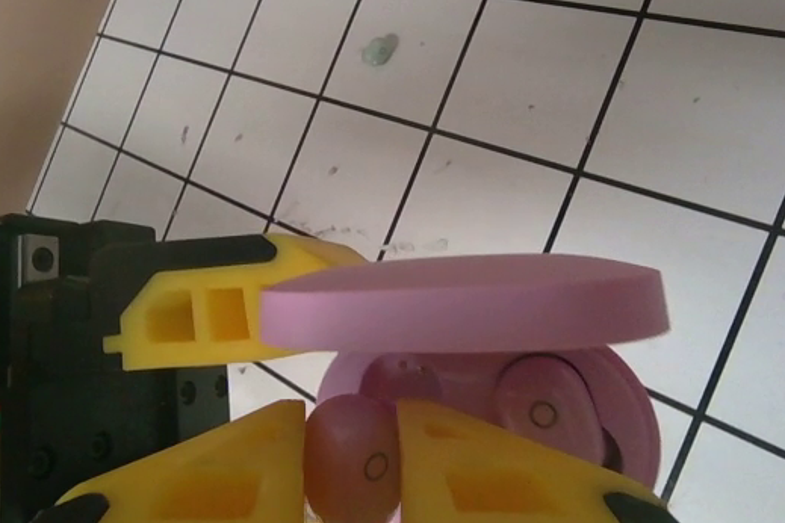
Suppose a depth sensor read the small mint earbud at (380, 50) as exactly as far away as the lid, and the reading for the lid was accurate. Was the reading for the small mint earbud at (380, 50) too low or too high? too low
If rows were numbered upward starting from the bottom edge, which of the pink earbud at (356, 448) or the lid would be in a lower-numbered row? the pink earbud
